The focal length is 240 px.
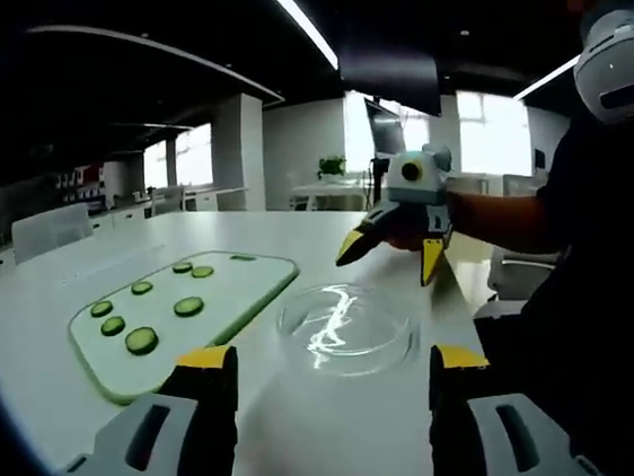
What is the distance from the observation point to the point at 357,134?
4.466 meters

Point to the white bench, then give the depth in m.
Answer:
(302, 431), 0.095 m

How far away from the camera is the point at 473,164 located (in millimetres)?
3791

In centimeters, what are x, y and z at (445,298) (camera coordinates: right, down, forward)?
(13.0, 6.3, 21.5)

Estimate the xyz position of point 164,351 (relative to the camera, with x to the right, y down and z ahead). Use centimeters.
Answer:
(-12.1, 8.8, 14.3)

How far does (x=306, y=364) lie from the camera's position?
0.485ft

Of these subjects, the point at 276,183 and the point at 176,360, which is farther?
the point at 276,183

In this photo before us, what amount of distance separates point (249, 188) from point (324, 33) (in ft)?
9.459

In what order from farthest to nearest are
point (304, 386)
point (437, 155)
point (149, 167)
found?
point (149, 167) → point (437, 155) → point (304, 386)

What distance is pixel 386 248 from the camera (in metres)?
0.384

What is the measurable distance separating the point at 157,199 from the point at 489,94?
5932 mm

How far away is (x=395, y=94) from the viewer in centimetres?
77.8

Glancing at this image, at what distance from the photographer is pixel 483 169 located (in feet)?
12.245

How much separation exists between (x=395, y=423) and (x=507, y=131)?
5.439 metres

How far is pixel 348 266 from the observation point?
31.8 centimetres

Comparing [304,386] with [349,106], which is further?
[349,106]

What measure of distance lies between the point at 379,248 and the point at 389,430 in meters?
0.314

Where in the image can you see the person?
(596, 296)

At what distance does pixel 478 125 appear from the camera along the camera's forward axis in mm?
3544
